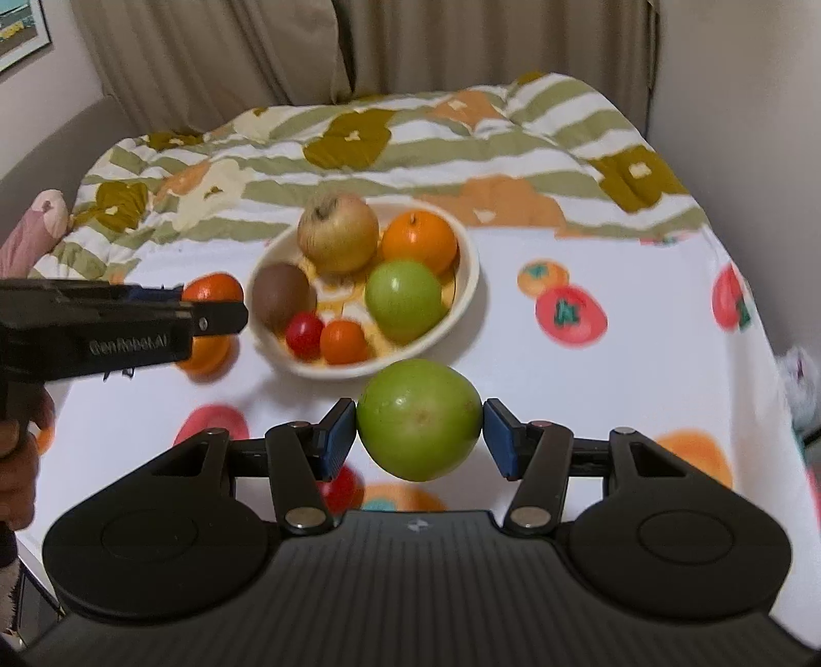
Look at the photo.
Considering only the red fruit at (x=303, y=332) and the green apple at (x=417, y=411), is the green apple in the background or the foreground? the foreground
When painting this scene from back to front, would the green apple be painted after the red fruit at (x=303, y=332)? yes
